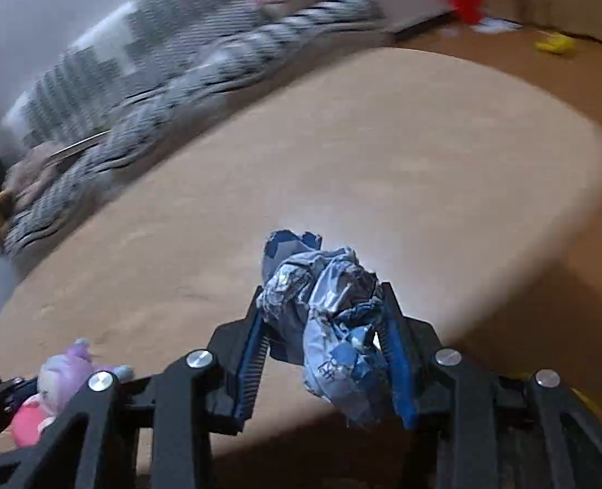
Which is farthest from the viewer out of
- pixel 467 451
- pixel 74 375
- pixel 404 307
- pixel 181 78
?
pixel 181 78

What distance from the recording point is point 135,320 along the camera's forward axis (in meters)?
0.324

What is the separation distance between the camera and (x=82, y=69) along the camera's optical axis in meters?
1.146

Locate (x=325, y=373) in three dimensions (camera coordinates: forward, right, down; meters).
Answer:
(0.090, 0.007, 0.036)

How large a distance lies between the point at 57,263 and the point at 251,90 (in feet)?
2.282

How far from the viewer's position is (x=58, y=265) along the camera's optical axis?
0.558 meters

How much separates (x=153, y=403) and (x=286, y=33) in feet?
3.427

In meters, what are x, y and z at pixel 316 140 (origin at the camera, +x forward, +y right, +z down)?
(0.394, 0.018, -0.126)

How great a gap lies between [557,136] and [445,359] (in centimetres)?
27.0

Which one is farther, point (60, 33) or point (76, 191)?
point (60, 33)

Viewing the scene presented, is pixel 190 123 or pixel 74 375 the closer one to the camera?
pixel 74 375

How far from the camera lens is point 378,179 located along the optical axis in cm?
29.5

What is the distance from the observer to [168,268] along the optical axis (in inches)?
14.08

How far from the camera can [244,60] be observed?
2.889 ft

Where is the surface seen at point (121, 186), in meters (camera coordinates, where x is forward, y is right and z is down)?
(0.940, -0.564, -0.170)

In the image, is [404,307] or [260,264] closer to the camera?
[404,307]

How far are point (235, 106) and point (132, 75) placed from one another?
702mm

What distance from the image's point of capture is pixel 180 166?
548mm

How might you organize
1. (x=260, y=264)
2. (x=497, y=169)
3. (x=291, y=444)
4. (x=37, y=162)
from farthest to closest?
1. (x=37, y=162)
2. (x=260, y=264)
3. (x=497, y=169)
4. (x=291, y=444)

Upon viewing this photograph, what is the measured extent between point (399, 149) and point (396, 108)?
87 mm

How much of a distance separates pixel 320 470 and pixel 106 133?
4.167 feet

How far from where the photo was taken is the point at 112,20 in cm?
108.9

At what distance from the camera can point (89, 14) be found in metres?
1.082
